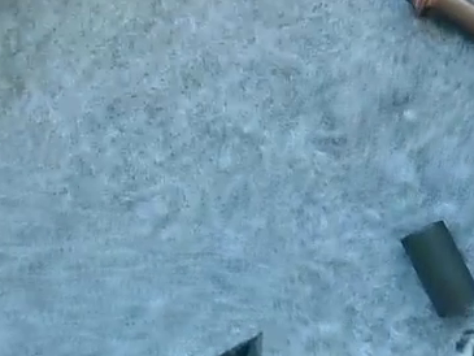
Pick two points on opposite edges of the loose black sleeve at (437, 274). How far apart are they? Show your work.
Actual size ~ 1.8 cm
Edge pixels: (420, 283), (464, 260)
Size in the image = sqrt((464 - 420)**2 + (283 - 260)**2) = 50 px
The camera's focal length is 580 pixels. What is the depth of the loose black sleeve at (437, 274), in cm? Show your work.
Depth = focal length * actual size / size in the image = 580 * 1.8 / 50 = 20.9 cm
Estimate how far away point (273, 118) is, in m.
0.242
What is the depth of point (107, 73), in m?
0.256
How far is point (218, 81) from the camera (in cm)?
24.6
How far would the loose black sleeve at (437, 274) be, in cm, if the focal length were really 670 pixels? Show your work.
Depth = focal length * actual size / size in the image = 670 * 1.8 / 50 = 24.1 cm
